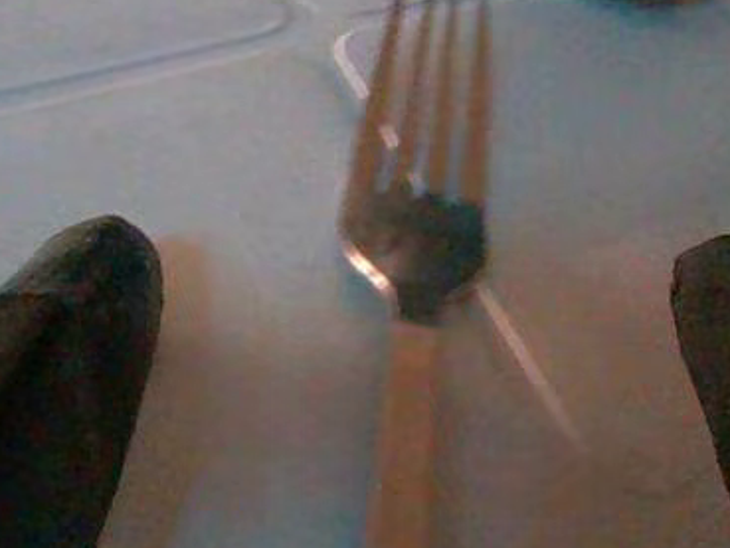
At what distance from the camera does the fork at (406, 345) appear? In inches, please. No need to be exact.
Roughly 4 in from the viewpoint.

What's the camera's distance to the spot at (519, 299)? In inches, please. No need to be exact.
The spot at (519, 299) sits about 5 in away.

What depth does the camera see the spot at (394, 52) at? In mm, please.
149 mm from the camera.

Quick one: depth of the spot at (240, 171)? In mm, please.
Maybe 126 mm.

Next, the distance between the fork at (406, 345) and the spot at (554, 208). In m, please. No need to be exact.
The distance is about 0.04 m.

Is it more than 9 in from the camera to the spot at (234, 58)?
no

